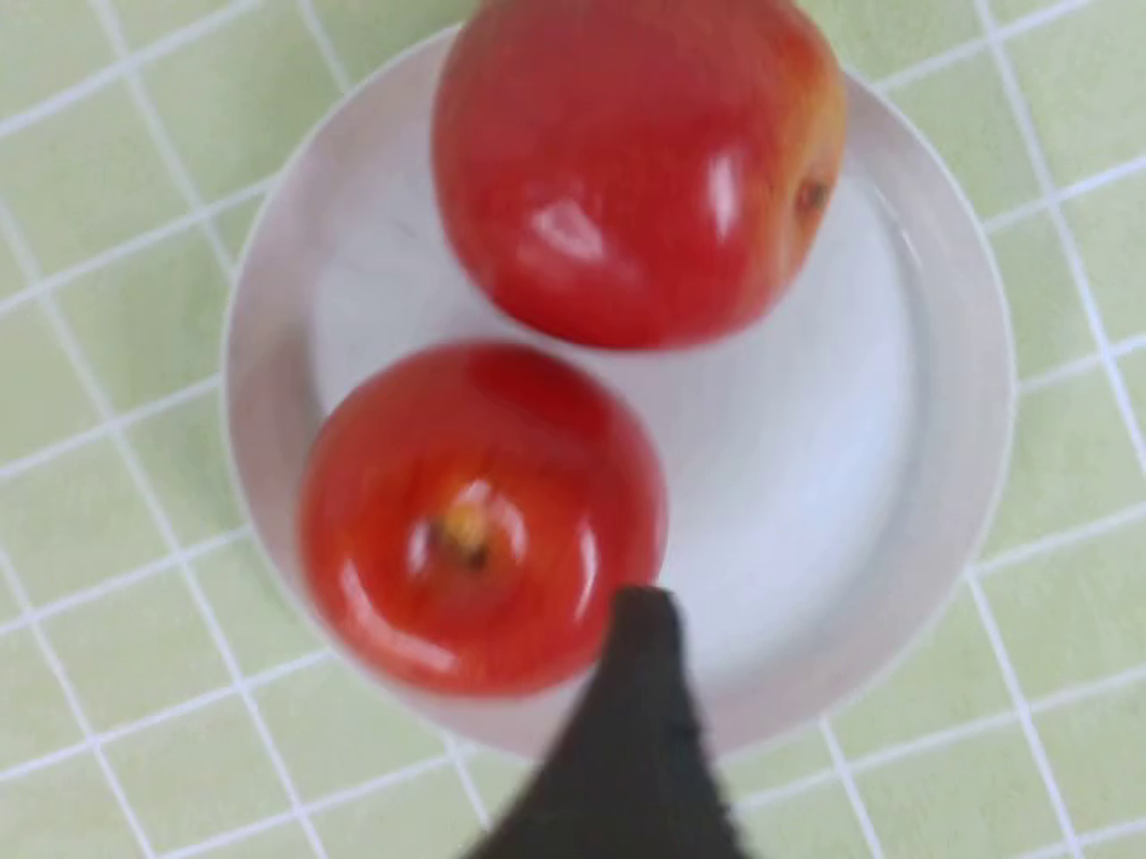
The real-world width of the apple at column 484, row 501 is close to 7.6 centimeters.
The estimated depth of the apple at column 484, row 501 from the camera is 20.9 centimeters.
